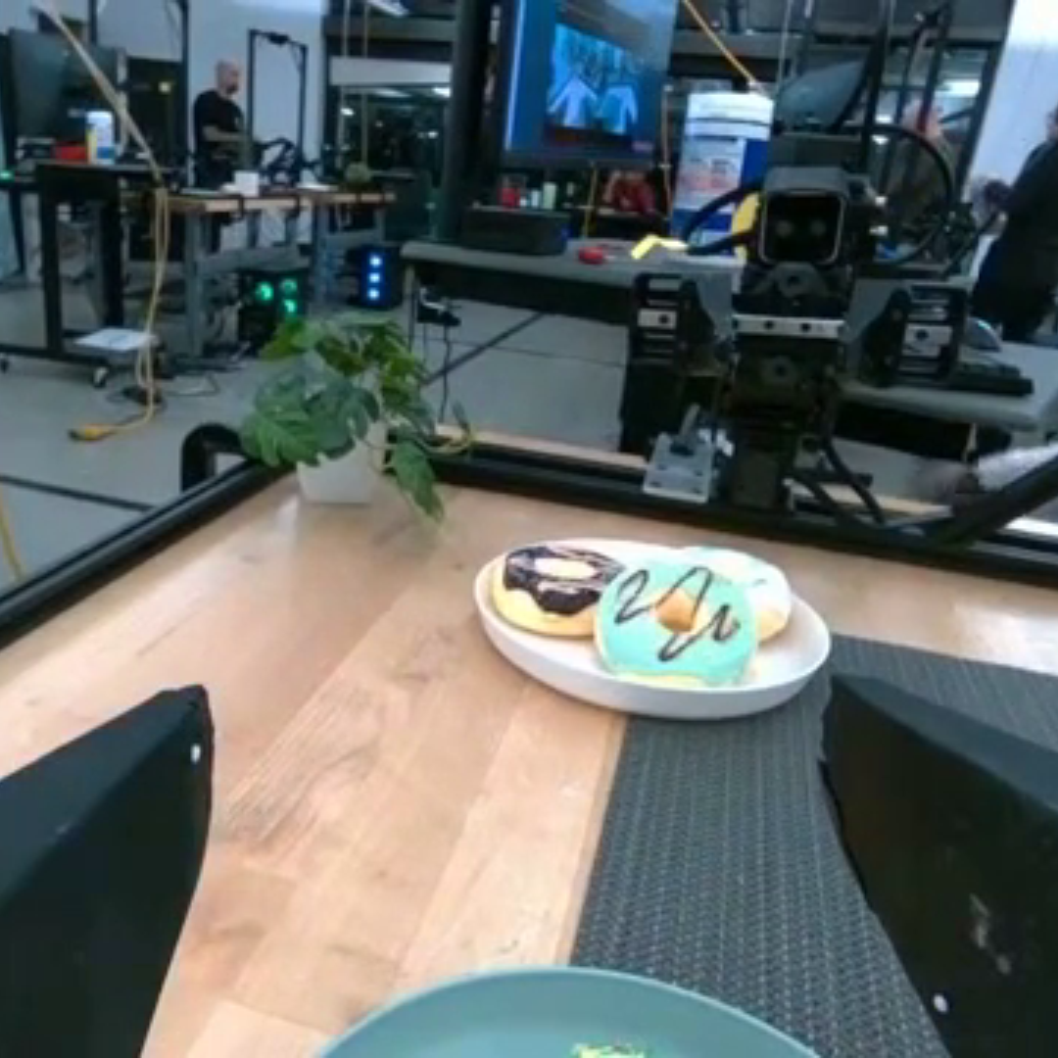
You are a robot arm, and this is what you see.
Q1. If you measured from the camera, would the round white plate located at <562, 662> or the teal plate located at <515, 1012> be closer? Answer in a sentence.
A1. The teal plate is nearer.

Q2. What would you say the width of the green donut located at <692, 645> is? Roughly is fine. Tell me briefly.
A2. 3 inches, roughly.

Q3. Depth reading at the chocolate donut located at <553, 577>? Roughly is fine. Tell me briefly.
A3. Close to 21 inches.

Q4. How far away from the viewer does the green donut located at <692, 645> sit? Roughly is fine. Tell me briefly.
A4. About 19 inches.

